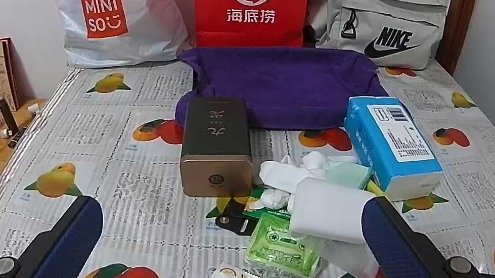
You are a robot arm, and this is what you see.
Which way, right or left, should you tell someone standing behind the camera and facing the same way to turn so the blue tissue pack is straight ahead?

right

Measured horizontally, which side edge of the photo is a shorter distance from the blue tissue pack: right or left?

right

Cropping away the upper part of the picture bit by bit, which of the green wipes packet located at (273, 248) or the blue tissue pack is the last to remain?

the green wipes packet

